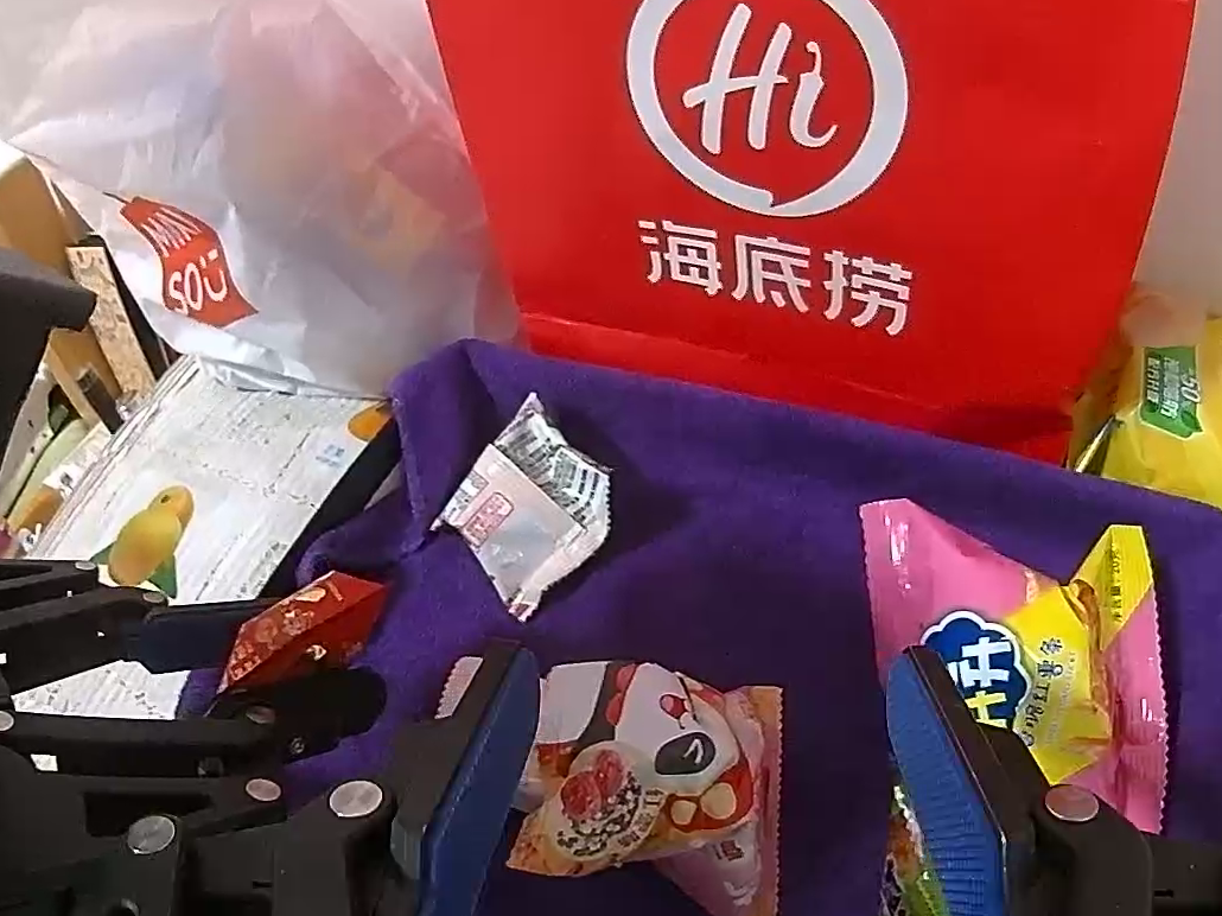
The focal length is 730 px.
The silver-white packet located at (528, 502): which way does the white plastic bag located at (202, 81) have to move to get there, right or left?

Right

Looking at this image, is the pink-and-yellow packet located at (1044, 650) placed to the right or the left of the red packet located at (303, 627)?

Right

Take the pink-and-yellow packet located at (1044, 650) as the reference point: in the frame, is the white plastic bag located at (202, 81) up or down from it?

Up

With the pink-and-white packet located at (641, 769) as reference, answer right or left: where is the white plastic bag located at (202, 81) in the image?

Left

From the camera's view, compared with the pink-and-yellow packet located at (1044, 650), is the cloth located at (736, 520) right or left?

Left

